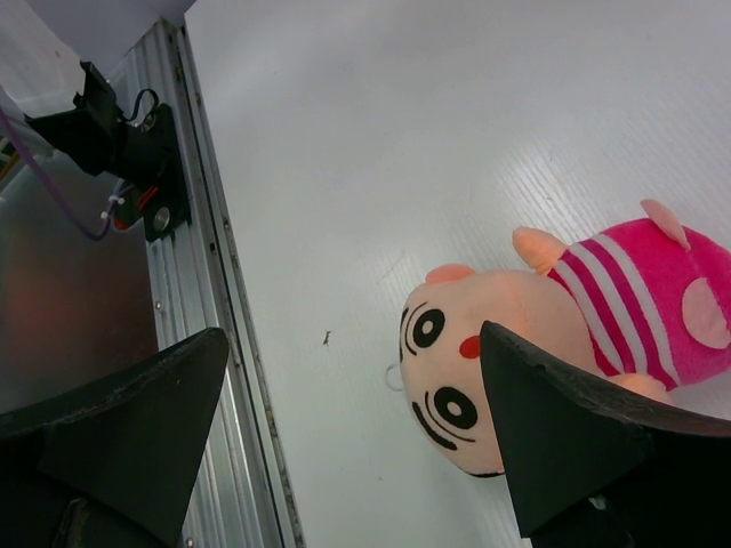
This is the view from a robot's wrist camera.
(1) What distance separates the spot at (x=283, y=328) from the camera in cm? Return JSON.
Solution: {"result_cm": 40.0}
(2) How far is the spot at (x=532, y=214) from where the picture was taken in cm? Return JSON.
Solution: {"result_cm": 30.9}
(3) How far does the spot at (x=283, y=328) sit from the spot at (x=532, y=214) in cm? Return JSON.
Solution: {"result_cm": 22.6}
